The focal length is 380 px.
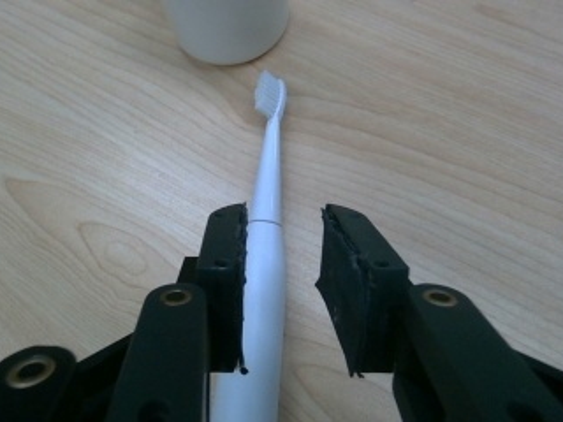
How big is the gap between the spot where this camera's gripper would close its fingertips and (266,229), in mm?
60

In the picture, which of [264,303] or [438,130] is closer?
[264,303]

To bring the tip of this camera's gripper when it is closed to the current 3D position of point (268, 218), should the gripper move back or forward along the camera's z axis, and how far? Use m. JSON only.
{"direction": "forward", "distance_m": 0.063}

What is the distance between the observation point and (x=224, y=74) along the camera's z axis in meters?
0.22

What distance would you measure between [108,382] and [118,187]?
151mm

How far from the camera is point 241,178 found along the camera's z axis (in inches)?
7.68

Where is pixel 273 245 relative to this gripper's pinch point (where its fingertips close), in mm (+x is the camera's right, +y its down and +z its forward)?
(-3, 9, 57)

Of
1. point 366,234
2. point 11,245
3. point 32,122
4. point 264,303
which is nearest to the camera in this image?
point 366,234

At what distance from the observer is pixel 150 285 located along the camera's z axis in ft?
0.58

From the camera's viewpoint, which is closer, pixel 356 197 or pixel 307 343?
pixel 307 343

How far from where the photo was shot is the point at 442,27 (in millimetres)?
225

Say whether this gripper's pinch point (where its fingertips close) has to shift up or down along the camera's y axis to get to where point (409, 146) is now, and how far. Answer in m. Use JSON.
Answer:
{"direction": "up", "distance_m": 0.039}

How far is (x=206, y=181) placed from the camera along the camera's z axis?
0.641 feet

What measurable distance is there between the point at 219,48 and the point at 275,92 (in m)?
0.04

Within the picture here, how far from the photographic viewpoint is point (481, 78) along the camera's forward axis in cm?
21.1

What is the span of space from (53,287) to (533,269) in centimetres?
22.1

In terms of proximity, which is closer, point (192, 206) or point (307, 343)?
point (307, 343)

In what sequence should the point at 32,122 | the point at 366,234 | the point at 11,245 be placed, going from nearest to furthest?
the point at 366,234
the point at 11,245
the point at 32,122

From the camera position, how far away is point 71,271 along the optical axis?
0.18m

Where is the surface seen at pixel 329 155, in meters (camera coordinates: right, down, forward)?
(0.024, -0.028, 0.198)

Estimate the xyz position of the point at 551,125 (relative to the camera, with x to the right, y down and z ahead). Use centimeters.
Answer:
(13.3, -4.2, 19.9)

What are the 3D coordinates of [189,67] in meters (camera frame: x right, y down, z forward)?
(-0.055, -0.085, 0.223)

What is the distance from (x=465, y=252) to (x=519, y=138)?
6.8 cm

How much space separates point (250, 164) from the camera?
7.80 inches

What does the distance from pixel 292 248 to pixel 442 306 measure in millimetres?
115

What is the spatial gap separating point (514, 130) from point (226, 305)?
0.612 ft

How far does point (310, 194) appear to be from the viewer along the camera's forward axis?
19.1 centimetres
